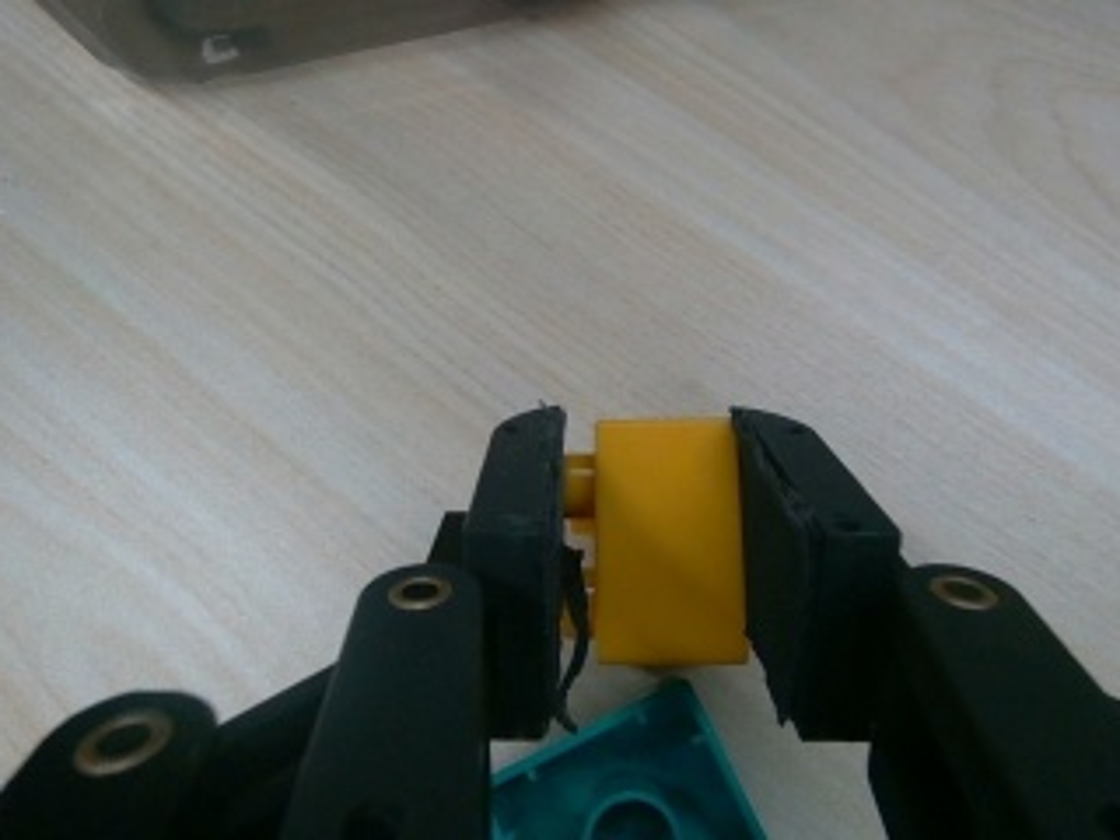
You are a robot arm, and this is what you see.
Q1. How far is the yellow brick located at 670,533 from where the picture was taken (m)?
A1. approximately 0.092 m

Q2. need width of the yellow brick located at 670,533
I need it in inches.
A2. approximately 0.7 in

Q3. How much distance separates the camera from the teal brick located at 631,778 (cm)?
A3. approximately 10.0 cm

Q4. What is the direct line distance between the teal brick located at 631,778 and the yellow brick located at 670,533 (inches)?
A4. approximately 1.4 in

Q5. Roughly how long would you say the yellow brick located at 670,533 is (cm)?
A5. approximately 3.0 cm

